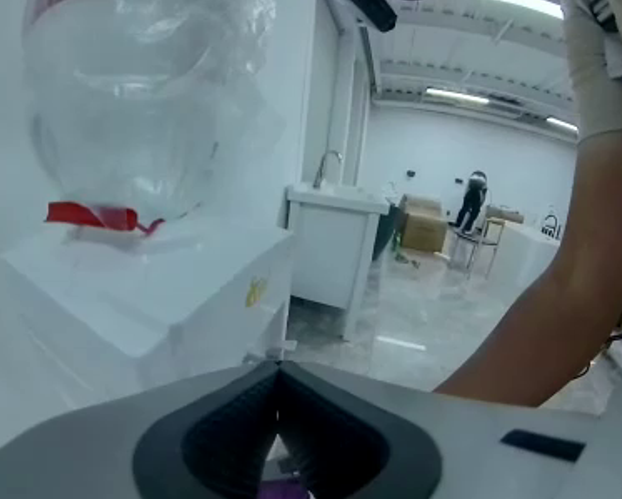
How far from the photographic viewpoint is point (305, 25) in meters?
1.121

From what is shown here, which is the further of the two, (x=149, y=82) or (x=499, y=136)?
(x=499, y=136)

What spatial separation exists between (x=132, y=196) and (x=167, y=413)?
166 mm

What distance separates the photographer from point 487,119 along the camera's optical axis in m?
4.262

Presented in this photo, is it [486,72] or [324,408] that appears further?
[486,72]

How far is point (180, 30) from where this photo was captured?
0.426ft

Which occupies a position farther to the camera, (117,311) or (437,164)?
(437,164)

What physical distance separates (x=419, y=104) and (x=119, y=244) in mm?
5576

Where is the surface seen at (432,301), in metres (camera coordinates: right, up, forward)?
(1.111, -0.472, 2.209)

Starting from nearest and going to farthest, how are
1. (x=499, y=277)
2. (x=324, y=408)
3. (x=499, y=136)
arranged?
(x=324, y=408) → (x=499, y=277) → (x=499, y=136)

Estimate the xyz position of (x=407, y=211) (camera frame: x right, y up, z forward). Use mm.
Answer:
(1417, 547, 3583)

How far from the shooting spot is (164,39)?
0.125 m

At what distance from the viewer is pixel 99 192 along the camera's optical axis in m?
0.147

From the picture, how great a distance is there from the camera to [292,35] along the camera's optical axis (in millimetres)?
1005

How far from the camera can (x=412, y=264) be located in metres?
2.998

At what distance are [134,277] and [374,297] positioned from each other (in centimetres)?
207.3

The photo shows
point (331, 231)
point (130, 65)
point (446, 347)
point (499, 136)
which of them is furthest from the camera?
point (499, 136)

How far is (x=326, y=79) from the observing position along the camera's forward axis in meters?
2.347

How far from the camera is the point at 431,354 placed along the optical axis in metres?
1.529

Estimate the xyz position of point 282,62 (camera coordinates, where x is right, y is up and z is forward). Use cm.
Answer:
(-10.6, 85.2, 96.9)

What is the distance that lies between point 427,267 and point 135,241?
3208 mm

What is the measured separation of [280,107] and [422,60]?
159.93 inches

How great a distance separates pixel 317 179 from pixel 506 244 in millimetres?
2536
